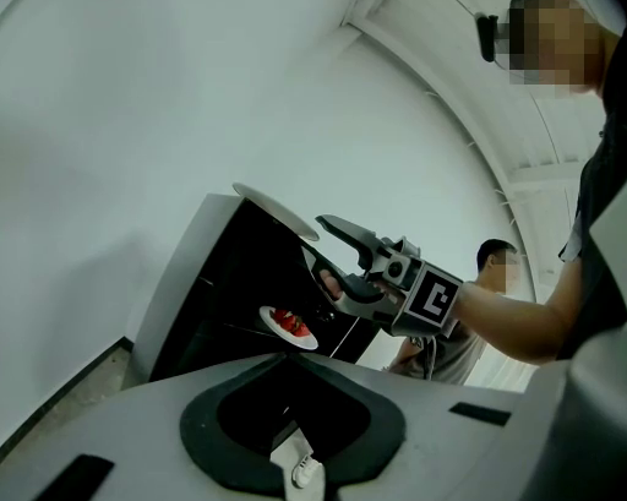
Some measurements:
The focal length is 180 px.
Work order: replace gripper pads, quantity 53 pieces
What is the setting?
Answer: It is an indoor space with plain, pale walls.
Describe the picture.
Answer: A tilted wrist-camera view shows a person using a hand-held gripper near two pale plates, one with red items on it, while another person stands in the background.
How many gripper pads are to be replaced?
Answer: The work order lists 53 pieces.
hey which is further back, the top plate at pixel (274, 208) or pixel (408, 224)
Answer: Pixel (408, 224).
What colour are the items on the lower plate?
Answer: Mostly red
